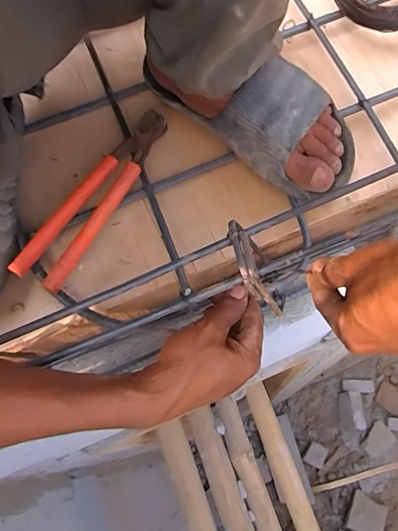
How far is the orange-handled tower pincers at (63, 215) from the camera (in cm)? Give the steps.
Opposite edges: (159, 113), (20, 276)
True size ≈ 22.0 cm
Apparent size = √((159 − 20)² + (276 − 113)²) = 214 px
Focal length ≈ 430 px
Depth = focal length × true size / apparent size = 430 × 22.0 / 214 = 44.2 cm
